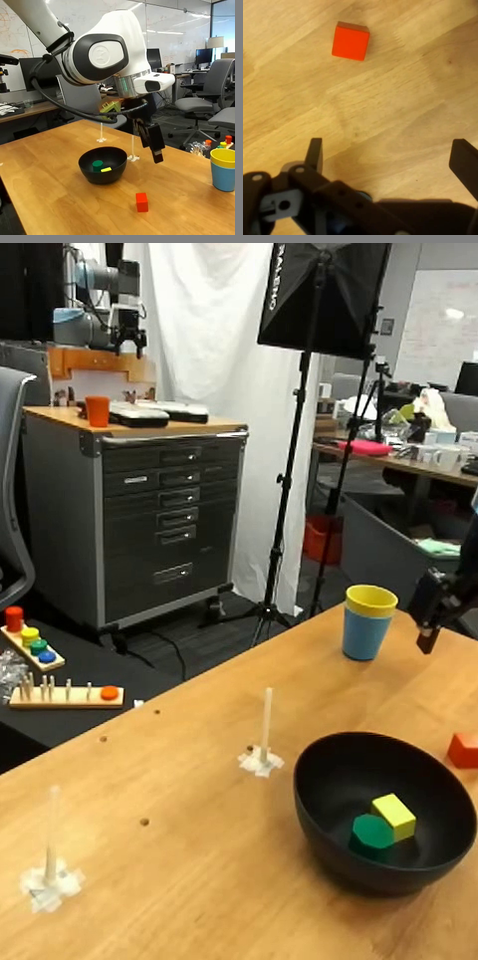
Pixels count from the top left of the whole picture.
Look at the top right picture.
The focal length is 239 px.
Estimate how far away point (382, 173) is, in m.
0.359
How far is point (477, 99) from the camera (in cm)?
29.2
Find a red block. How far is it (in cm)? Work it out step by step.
Location: (350, 43)
Opposite edges: (333, 38), (367, 44)
Apparent span = √((367 − 333)² + (44 − 38)²) = 35 px
True span ≈ 3.4 cm
Distance = focal length × true span ÷ apparent span = 239 × 3.4 ÷ 35 = 23.2 cm
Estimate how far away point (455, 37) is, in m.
0.257
